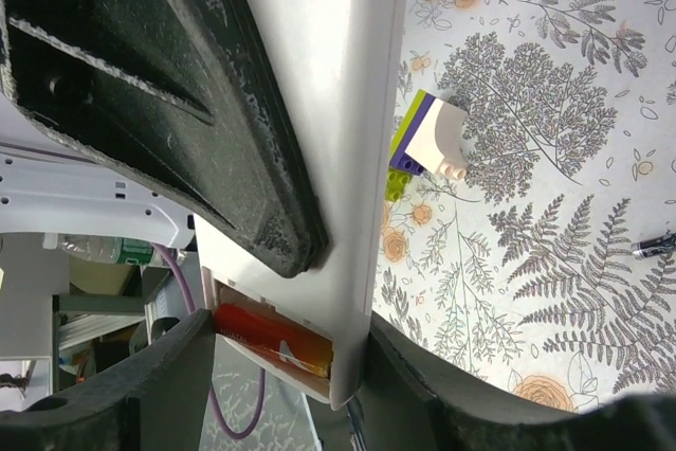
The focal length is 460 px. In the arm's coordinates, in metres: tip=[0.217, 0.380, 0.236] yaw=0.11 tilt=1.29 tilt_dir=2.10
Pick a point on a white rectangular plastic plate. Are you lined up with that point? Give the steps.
White rectangular plastic plate: at (330, 37)
Where the gripper would land if lowered straight down: (597, 329)
Offset right in the image ≈ 0.072 m (measured in the arm's xy plane; from this camera angle, the point appears left of the landing spot)
Offset up in the image ≈ 0.041 m
Image right, in the arm's axes = (cos(yaw), sin(yaw)) = (cos(0.11), sin(0.11)) = (0.994, 0.110)
Image up, in the arm's axes = (-sin(yaw), cos(yaw)) = (-0.110, 0.994)
Move = offset right × image right + offset up × image up = 0.072 × (0.994, 0.110) + 0.041 × (-0.110, 0.994) = (0.067, 0.049) m
Goal = tip + move = (0.217, 0.380) + (0.067, 0.049) = (0.284, 0.429) m
Length of the move = √(0.067² + 0.049²) = 0.083 m
Lined up (within 0.02 m)? 0.083 ≥ 0.02, so no
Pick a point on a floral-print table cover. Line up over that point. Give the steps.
Floral-print table cover: at (586, 79)
Where the gripper would land if lowered straight down: (597, 329)
Offset right in the image ≈ 0.015 m (measured in the arm's xy plane; from this camera angle, the point appears left of the landing spot)
Offset up in the image ≈ 0.159 m
Image right, in the arm's axes = (cos(yaw), sin(yaw)) = (cos(0.11), sin(0.11)) = (0.994, 0.110)
Image up, in the arm's axes = (-sin(yaw), cos(yaw)) = (-0.110, 0.994)
Move = offset right × image right + offset up × image up = 0.015 × (0.994, 0.110) + 0.159 × (-0.110, 0.994) = (-0.003, 0.160) m
Goal = tip + move = (0.217, 0.380) + (-0.003, 0.160) = (0.214, 0.540) m
Length of the move = √((-0.003)² + 0.160²) = 0.160 m
Lined up before the move (within 0.02 m)? 0.160 ≥ 0.02, so no
